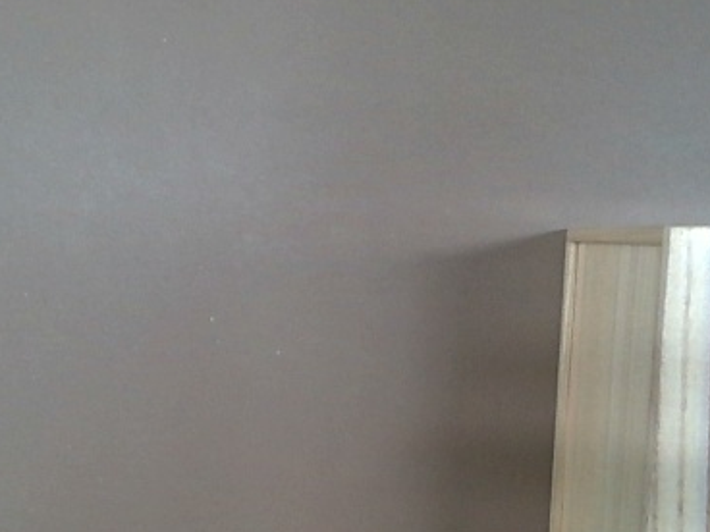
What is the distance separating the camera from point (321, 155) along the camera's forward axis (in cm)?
65.4

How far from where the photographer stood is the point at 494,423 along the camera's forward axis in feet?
2.171

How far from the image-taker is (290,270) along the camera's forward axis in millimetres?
656

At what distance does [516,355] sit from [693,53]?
29.0cm

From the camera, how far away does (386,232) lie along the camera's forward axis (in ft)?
2.154

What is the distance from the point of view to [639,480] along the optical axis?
466 millimetres

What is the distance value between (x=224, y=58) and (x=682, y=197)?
0.406 meters

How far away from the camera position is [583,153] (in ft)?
2.158

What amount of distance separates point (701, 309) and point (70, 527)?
55.5 cm

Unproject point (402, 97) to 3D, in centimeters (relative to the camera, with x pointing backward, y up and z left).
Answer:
(-65.5, 14.1, -3.9)

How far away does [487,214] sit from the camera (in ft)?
2.158

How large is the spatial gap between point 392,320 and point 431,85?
0.202 meters

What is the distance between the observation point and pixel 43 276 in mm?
653

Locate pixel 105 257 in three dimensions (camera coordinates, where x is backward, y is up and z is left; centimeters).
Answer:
(-65.3, 0.7, 22.1)

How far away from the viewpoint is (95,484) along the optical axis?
658 mm

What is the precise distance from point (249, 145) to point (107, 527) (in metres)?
0.371

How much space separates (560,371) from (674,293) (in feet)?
0.729

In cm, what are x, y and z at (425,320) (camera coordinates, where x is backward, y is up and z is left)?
(-65.9, -4.9, -6.1)
